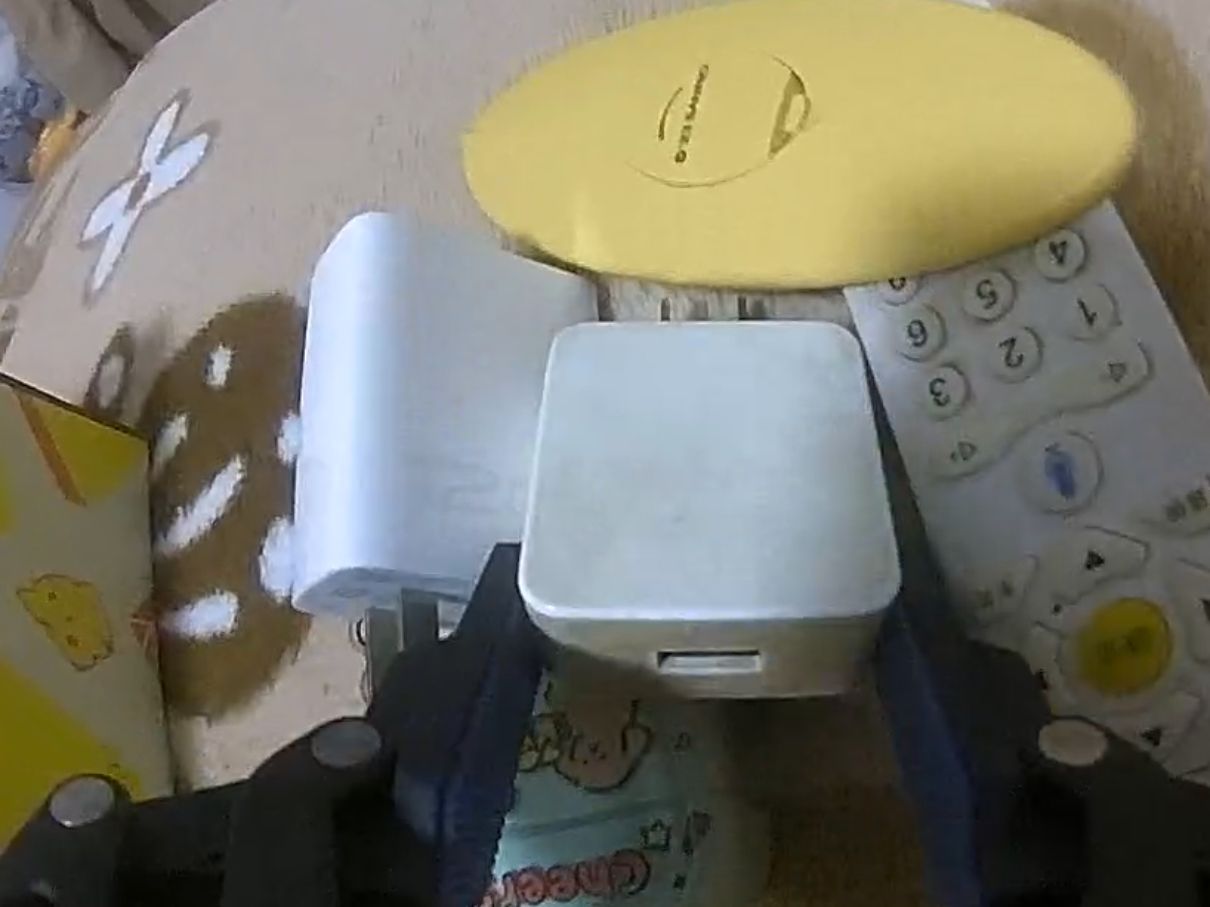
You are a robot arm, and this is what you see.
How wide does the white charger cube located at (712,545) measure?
4 cm
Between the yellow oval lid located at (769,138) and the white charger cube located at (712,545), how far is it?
7 cm
